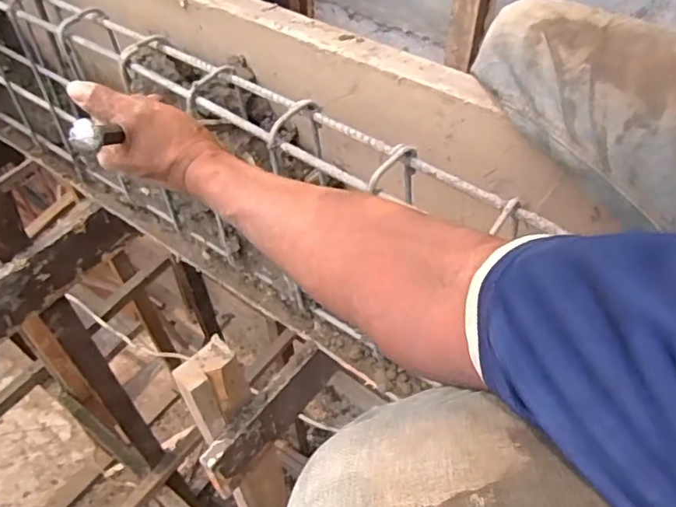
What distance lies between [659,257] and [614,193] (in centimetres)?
34.6

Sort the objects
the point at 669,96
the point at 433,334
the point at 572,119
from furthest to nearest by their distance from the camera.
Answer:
the point at 572,119 > the point at 669,96 > the point at 433,334

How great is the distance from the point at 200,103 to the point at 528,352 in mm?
621

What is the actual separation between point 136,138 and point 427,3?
4.496 feet

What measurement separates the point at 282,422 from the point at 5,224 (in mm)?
598

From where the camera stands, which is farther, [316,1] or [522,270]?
[316,1]

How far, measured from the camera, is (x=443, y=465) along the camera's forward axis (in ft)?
0.620

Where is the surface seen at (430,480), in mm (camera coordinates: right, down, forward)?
(29, 72, 184)

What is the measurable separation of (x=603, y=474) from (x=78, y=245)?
1.119m

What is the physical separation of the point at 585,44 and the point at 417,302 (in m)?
0.405

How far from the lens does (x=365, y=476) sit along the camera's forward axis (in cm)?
18.9

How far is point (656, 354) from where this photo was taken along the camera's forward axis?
0.159 m

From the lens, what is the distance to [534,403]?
19.6 centimetres

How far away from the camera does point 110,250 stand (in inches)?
47.00

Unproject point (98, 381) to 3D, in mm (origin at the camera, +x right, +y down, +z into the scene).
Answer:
(-609, 325, 1448)

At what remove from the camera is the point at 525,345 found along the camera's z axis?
203mm

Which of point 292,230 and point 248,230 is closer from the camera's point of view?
point 292,230

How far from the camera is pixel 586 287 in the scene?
192 millimetres

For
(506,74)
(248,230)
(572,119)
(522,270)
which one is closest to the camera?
(522,270)

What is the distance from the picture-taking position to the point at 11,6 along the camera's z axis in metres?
0.905

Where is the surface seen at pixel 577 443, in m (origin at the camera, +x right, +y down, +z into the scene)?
(0.075, 0.060, 0.184)

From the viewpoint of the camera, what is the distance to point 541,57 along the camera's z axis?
57.8 cm

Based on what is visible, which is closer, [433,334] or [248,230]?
[433,334]
